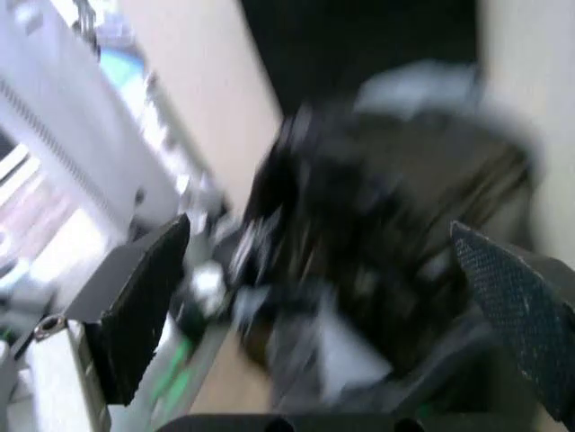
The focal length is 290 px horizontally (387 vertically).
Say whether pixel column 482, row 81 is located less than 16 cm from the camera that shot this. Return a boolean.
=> False
